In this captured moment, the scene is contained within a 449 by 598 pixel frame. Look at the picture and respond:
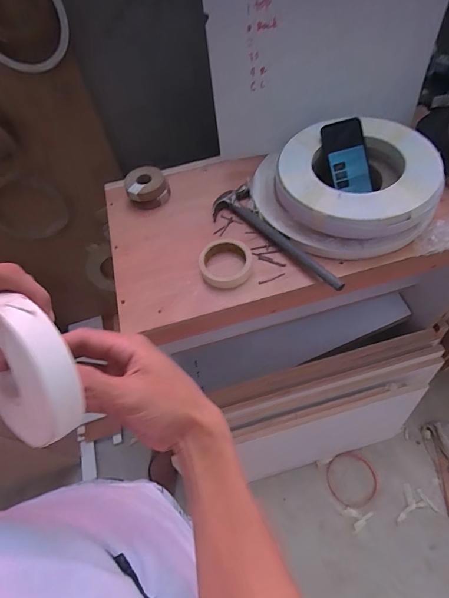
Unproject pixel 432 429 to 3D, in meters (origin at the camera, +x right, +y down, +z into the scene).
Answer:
(0.752, 0.475, 1.254)

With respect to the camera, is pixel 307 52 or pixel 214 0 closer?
pixel 214 0

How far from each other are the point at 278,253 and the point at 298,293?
85mm

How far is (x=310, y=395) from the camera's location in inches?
38.23

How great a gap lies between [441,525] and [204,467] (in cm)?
124.1

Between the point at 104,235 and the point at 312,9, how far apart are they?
897mm

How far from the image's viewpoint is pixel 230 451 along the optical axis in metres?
0.285

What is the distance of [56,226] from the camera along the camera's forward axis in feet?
3.786

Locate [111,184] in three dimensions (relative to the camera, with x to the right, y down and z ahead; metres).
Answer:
(-0.264, -0.267, 0.806)

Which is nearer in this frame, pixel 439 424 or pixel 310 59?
pixel 310 59

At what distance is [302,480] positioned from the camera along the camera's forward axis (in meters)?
1.201

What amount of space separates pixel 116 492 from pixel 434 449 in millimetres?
1207

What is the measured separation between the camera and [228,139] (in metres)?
0.772

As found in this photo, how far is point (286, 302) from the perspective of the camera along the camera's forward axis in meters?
0.656

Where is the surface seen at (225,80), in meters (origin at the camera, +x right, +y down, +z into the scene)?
(0.003, -0.400, 0.633)

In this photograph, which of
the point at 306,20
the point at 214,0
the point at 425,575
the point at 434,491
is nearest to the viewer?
the point at 214,0

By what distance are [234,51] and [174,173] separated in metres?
0.276

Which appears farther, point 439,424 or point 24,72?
point 439,424

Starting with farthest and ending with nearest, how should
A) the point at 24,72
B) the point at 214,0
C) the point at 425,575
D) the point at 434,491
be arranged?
the point at 434,491 > the point at 425,575 > the point at 24,72 > the point at 214,0

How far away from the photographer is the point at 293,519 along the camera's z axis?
1147mm

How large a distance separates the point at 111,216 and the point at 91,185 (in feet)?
1.350

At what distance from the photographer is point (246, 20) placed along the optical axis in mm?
575

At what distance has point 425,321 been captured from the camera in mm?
1078
